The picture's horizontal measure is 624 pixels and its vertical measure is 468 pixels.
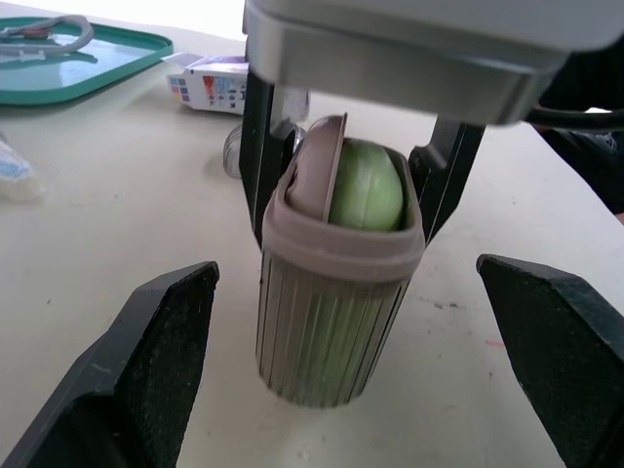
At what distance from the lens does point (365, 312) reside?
3.97 inches

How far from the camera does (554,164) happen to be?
351 millimetres

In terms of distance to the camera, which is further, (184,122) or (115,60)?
(115,60)

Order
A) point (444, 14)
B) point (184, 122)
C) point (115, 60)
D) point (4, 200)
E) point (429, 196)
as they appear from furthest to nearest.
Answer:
point (115, 60) → point (184, 122) → point (4, 200) → point (429, 196) → point (444, 14)

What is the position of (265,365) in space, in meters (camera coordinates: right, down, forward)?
(-0.017, 0.045, 0.133)

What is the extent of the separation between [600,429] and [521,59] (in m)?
0.062

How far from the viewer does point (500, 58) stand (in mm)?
65

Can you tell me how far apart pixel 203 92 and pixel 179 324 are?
0.298 m

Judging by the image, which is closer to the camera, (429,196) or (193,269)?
(193,269)

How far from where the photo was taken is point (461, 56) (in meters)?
0.065

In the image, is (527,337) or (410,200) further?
(410,200)

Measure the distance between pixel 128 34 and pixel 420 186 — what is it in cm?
50.1

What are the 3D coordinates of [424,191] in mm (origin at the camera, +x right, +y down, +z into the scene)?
(33, -13, 115)

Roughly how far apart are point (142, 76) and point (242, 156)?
345mm

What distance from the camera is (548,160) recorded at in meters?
0.356

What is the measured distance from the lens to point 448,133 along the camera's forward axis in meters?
0.112

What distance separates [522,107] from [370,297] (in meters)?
0.054

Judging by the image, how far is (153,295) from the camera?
0.239 feet

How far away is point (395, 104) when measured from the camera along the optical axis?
2.88 inches

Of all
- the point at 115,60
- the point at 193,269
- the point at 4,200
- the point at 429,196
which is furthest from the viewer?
the point at 115,60

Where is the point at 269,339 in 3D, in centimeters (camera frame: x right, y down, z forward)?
(-1.4, 3.3, 12.0)

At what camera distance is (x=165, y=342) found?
0.222ft
